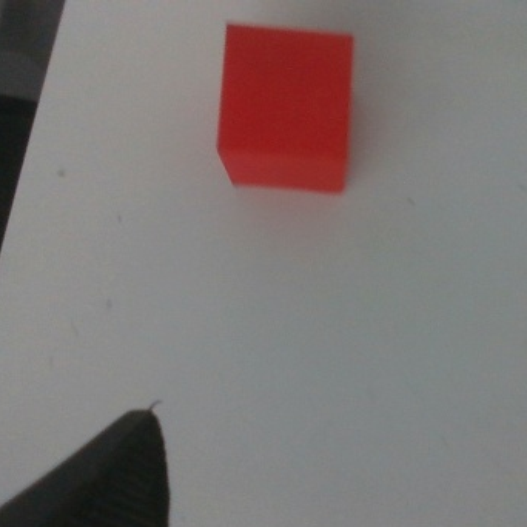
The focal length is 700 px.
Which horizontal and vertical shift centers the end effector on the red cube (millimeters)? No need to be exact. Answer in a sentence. I'd say 29 mm to the left and 37 mm up.
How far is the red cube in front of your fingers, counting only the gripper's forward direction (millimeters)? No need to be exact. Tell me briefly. 179 mm forward.
